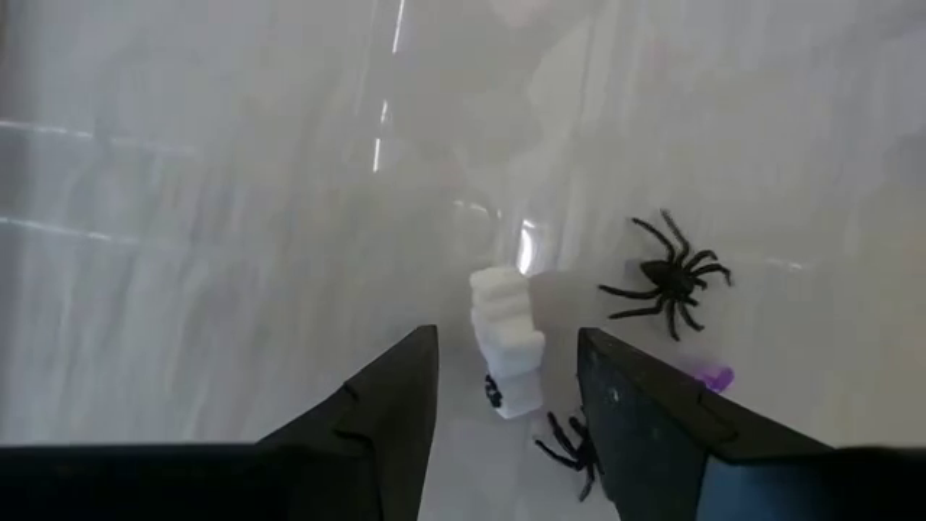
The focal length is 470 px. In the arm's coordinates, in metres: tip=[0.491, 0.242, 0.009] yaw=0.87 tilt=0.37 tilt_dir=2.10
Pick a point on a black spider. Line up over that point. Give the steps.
Black spider: at (673, 274)
Where the gripper would land: (510, 346)
Offset right in the picture ≈ 0.043 m
Offset up in the picture ≈ 0.016 m
Picture right, in the arm's axes = (cos(yaw), sin(yaw)) = (cos(0.87), sin(0.87)) = (0.645, 0.764)
Picture up, in the arm's axes = (-sin(yaw), cos(yaw)) = (-0.764, 0.645)
Move = offset right × picture right + offset up × picture up = 0.043 × (0.645, 0.764) + 0.016 × (-0.764, 0.645) = (0.016, 0.043) m
Target = tip + move = (0.491, 0.242) + (0.016, 0.043) = (0.507, 0.285) m
Length of the move = √(0.016² + 0.043²) = 0.046 m
Lined up before moving (within 0.02 m)? 0.046 ≥ 0.02, so no
